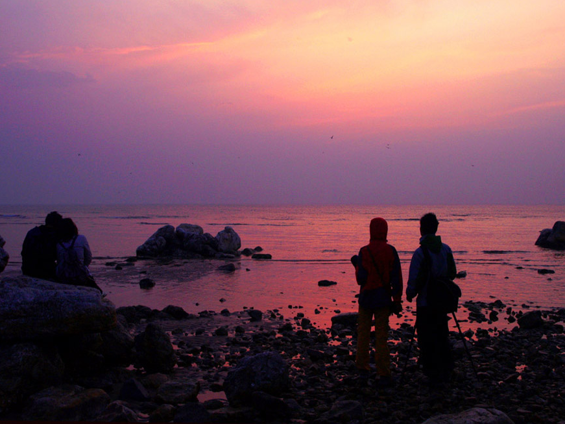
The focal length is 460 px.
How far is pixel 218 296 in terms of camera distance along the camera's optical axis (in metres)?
14.3

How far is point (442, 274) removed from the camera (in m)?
6.60

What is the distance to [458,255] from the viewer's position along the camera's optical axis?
26.6 meters

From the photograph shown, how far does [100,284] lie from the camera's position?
16409 mm

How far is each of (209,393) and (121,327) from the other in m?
2.38

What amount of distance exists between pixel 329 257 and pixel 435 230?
18561 millimetres

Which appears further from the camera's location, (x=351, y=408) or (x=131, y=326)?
(x=131, y=326)

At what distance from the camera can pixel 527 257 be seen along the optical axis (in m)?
25.3

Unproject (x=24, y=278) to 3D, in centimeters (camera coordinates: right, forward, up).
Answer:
(-389, 707, -101)

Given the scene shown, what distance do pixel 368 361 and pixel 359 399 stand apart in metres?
0.86

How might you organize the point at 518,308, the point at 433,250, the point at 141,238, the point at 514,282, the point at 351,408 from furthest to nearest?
the point at 141,238 > the point at 514,282 > the point at 518,308 > the point at 433,250 > the point at 351,408

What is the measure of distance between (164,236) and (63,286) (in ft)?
65.6

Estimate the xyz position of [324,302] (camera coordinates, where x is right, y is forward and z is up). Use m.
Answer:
(1.21, 13.13, -2.58)

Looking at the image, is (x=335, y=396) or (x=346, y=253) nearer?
(x=335, y=396)

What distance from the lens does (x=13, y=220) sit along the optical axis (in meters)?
71.7

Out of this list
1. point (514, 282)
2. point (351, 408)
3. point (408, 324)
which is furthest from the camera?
point (514, 282)

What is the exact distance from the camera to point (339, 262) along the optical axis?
22888mm

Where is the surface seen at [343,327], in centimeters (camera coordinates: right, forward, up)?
(130, 979, -246)

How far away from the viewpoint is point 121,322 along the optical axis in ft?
30.2

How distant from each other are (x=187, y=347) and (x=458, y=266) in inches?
657

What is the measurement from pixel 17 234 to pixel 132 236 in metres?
10.4

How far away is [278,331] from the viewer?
32.0ft

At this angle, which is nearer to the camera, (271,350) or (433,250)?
(433,250)
